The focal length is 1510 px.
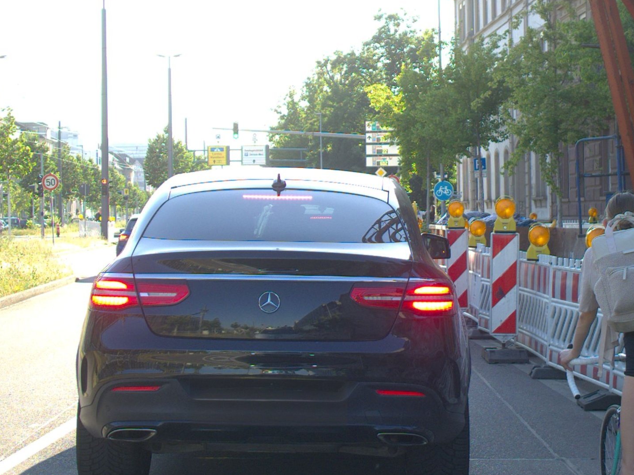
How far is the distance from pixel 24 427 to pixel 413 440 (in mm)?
4199

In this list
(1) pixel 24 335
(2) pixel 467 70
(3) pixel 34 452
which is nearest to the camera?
(3) pixel 34 452

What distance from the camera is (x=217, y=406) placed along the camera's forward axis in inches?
266

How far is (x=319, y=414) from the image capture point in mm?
6952

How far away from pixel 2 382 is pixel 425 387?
22.2ft

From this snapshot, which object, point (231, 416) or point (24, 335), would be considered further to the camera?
point (24, 335)

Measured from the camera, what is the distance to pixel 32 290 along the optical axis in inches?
989

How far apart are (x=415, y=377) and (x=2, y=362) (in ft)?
27.8

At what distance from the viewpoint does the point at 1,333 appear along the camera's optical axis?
18.0 metres

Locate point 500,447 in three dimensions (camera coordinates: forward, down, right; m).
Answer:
(9.84, 1.36, 1.20)

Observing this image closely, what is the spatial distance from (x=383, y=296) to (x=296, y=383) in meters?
0.57

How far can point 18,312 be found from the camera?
21.8 meters

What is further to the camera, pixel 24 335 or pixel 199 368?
pixel 24 335

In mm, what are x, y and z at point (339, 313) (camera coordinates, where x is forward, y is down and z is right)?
(7019, 350, 106)

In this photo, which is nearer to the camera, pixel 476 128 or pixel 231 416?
pixel 231 416

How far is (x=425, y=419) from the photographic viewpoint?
22.9 feet

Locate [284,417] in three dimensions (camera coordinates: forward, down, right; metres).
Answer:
(7.00, 0.83, -0.15)

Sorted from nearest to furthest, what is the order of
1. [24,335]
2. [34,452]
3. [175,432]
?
1. [175,432]
2. [34,452]
3. [24,335]

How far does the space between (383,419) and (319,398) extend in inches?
12.2

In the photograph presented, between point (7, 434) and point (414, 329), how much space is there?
402 centimetres

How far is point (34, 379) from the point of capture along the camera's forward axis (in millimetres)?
13284

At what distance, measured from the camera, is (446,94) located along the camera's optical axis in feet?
142

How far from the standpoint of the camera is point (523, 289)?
602 inches
